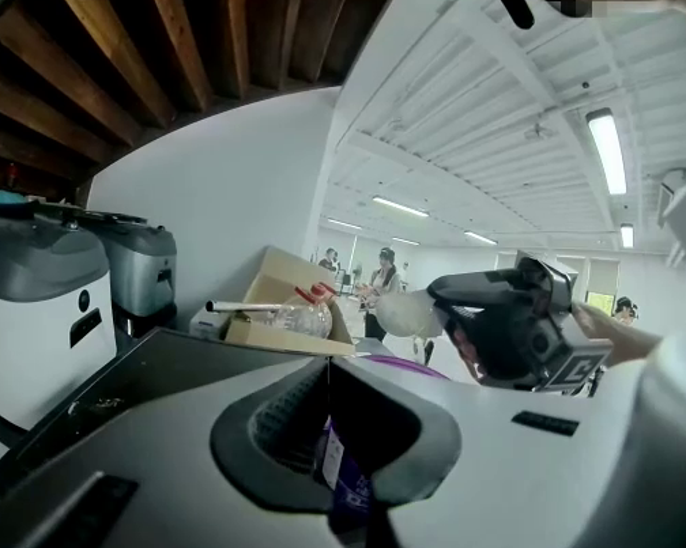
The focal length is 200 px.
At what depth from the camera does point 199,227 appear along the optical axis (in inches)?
46.56

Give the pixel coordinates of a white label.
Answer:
[334,463]

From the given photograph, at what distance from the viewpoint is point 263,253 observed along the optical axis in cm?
139.0

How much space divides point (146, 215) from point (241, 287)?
86.0 cm

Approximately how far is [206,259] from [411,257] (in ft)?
19.647

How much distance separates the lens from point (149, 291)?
74.0cm

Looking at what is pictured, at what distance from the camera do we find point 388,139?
2.138 meters

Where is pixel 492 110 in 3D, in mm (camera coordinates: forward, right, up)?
(1270, 1326, 1373)

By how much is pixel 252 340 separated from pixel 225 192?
3.484ft

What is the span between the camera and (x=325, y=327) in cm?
90.2

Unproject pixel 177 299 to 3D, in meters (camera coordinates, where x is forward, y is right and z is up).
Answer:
(1.201, -1.160, -0.203)

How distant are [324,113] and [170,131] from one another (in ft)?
3.802

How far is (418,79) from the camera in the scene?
1.175 meters

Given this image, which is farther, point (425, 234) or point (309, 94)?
point (425, 234)

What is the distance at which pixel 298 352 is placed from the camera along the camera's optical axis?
0.578 meters

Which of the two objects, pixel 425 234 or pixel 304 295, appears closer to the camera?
pixel 304 295

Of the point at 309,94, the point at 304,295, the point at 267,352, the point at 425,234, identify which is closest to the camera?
the point at 267,352

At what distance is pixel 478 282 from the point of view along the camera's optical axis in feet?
0.606
